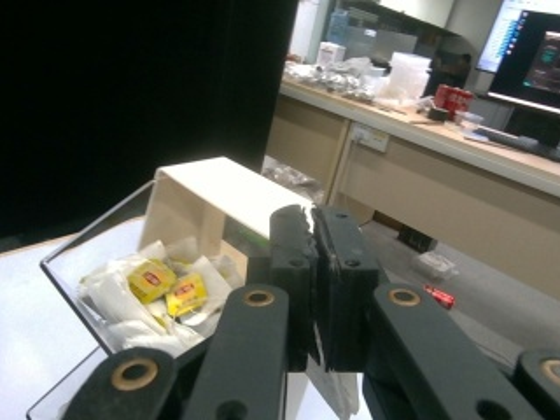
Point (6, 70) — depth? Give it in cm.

80.2 centimeters

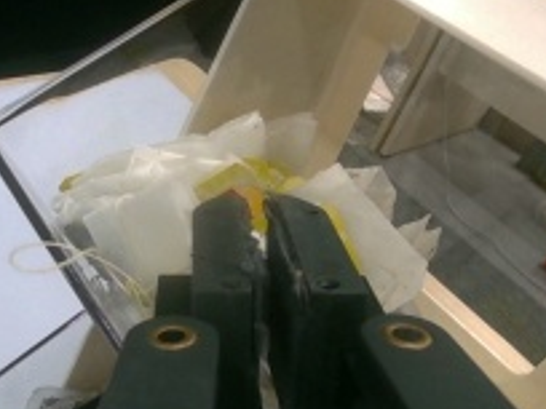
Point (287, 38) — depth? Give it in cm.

19.1 centimeters

